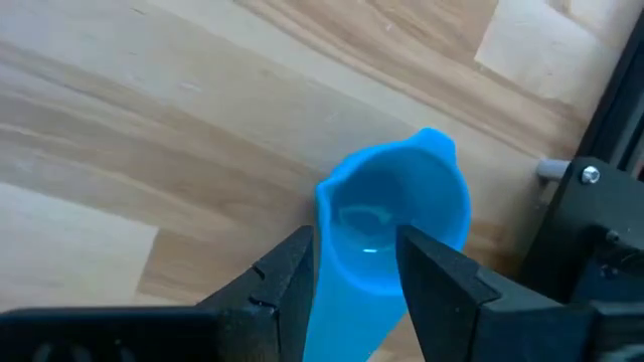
> What's the lateral misalignment of the light-blue cup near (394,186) relative to the jaws?
Right: 2.2 cm.
> How far does the arm still need to advance before the fingertips are even with the light-blue cup?
5.2 cm.
